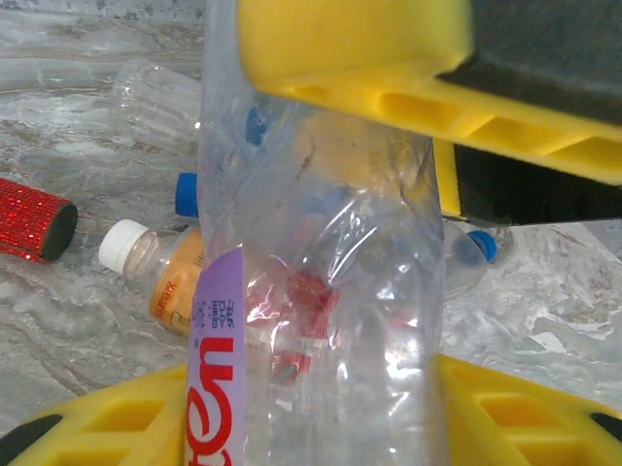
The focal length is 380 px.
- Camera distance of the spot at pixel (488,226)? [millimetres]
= 140
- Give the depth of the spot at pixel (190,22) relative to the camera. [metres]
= 0.466
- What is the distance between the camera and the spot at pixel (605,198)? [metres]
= 0.091
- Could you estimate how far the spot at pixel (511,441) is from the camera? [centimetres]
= 5.5
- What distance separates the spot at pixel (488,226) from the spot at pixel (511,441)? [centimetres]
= 9.7
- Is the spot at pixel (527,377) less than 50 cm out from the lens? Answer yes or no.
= yes
